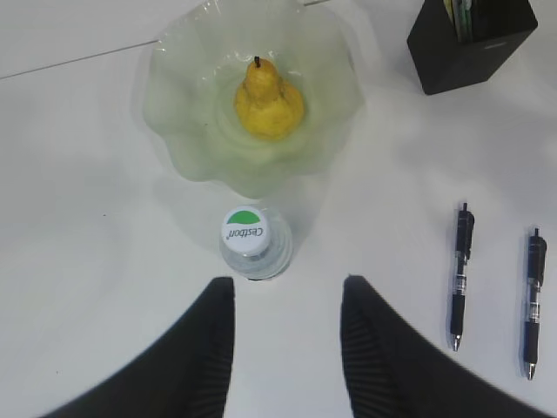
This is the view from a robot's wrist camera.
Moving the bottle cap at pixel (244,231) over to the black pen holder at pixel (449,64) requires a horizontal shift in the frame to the right.
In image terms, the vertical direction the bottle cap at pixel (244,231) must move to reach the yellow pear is up.
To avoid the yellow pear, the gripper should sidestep right.
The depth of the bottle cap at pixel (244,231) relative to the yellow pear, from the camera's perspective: closer.
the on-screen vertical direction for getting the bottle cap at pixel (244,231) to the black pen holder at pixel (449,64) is up
